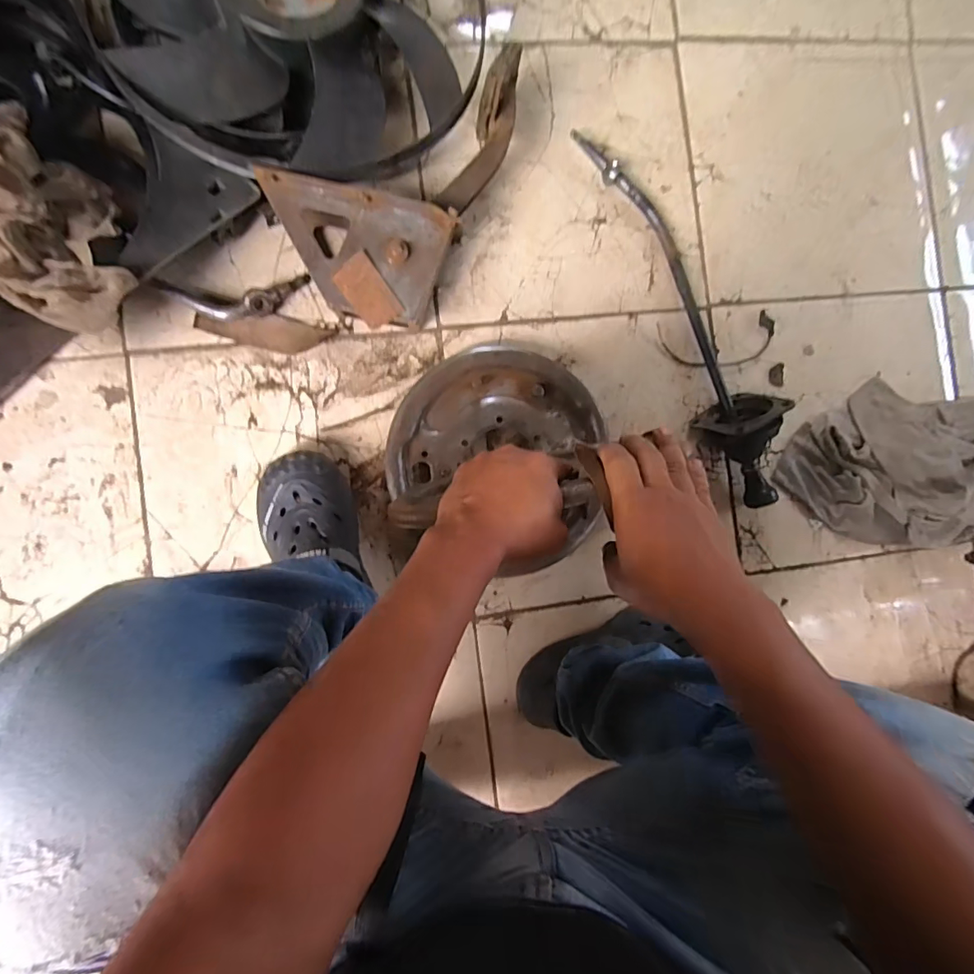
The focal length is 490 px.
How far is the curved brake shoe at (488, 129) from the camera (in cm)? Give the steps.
Edges: (522, 46), (451, 210)
Physical span across the line of sight ≈ 22.7 cm
Span in the image = sqrt((522 - 451)^2 + (210 - 46)^2) = 179 px
Depth = focal length * physical span / span in the image = 490 * 22.7 / 179 = 62.1 cm
